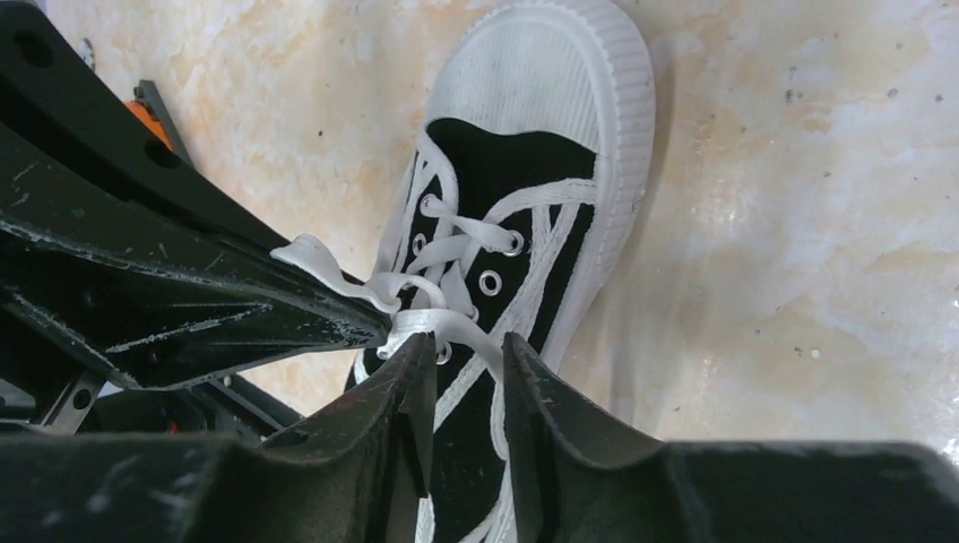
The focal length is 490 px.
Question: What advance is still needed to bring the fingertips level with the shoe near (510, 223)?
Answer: Still 1.4 inches.

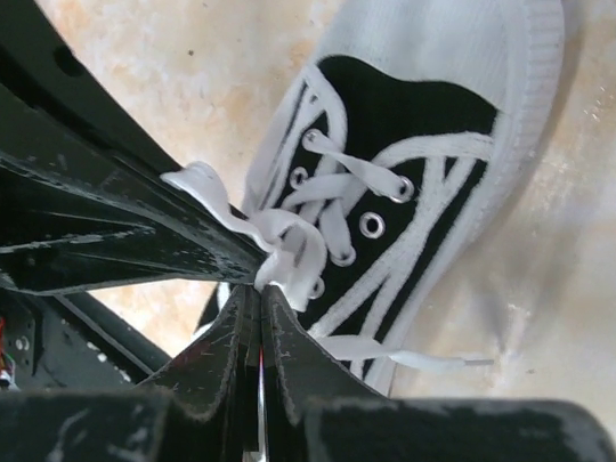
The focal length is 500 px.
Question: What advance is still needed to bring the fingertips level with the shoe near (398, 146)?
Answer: Still 1.8 inches.

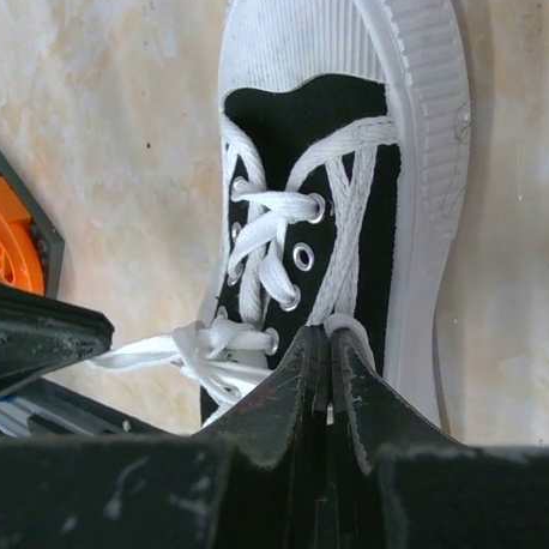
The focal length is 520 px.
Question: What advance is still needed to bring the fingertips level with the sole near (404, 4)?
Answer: Still 2.3 inches.

